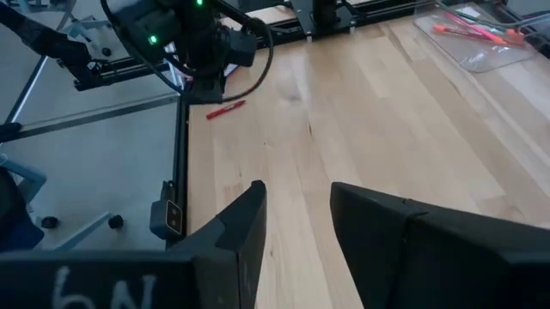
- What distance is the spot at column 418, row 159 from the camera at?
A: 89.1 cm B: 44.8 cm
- B
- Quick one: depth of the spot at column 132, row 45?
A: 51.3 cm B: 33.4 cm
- B
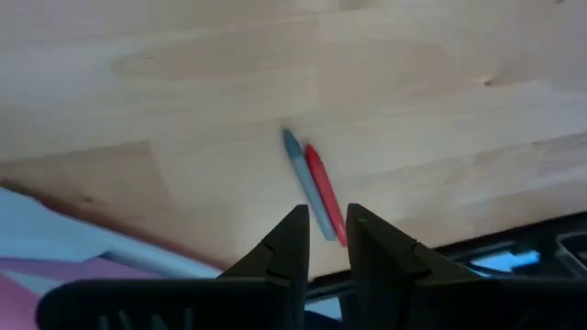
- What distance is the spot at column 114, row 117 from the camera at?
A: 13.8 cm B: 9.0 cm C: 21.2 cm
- A
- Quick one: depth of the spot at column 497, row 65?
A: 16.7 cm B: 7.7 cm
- A
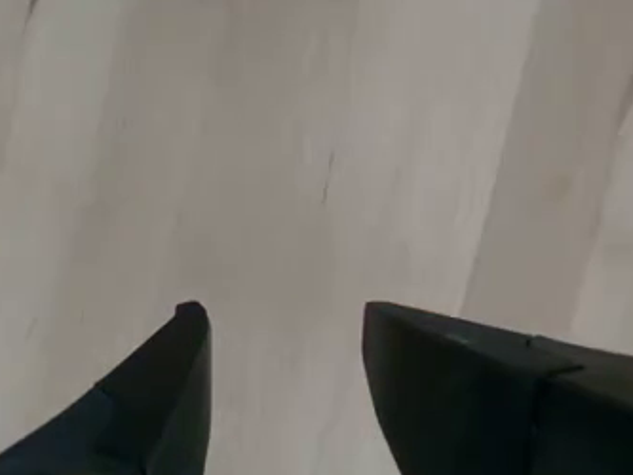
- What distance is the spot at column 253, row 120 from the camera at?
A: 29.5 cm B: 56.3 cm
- A
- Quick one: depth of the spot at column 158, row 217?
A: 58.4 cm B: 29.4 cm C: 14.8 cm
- B
